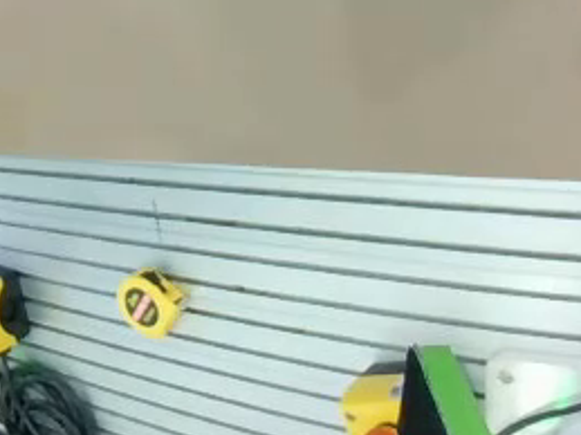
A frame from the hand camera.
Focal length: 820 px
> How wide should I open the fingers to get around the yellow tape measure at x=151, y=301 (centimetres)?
~6.0cm
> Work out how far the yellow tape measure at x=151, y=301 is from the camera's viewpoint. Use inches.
~28.5in
